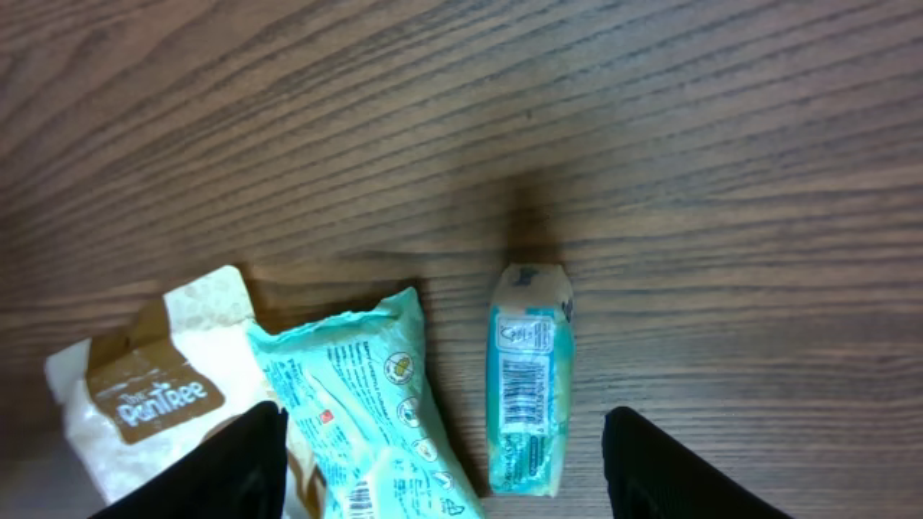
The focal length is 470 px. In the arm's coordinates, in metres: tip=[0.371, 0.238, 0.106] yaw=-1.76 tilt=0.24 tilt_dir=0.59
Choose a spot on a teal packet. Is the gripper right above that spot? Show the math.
Teal packet: pixel (530, 343)
Spot straight below the gripper: (489, 319)
Gap right in the picture ≈ 0.013 m
Gap up in the picture ≈ -0.007 m
Picture right, in the arm's axes = (cos(yaw), sin(yaw)) = (cos(-1.76), sin(-1.76)) = (-0.188, -0.982)
Picture up, in the arm's axes = (-sin(yaw), cos(yaw)) = (0.982, -0.188)
Move = gap right × picture right + gap up × picture up = 0.013 × (-0.188, -0.982) + (-0.007) × (0.982, -0.188) = (-0.009, -0.011) m
Goal = tip + move = (0.371, 0.238) + (-0.009, -0.011) = (0.362, 0.227) m
Length of the move = √((-0.009)² + (-0.011)²) = 0.014 m
Lined up (within 0.02 m)? 0.014 < 0.02, so yes
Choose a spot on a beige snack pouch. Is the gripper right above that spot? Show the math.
Beige snack pouch: pixel (152, 382)
Spot straight below the gripper: (489, 319)
Gap right in the picture ≈ -0.178 m
Gap up in the picture ≈ -0.066 m
Picture right, in the arm's axes = (cos(yaw), sin(yaw)) = (cos(-1.76), sin(-1.76)) = (-0.188, -0.982)
Picture up, in the arm's axes = (-sin(yaw), cos(yaw)) = (0.982, -0.188)
Move = gap right × picture right + gap up × picture up = -0.178 × (-0.188, -0.982) + (-0.066) × (0.982, -0.188) = (-0.031, 0.187) m
Goal = tip + move = (0.371, 0.238) + (-0.031, 0.187) = (0.340, 0.425) m
Length of the move = √((-0.031)² + 0.187²) = 0.190 m
Lined up (within 0.02 m)? 0.190 ≥ 0.02, so no
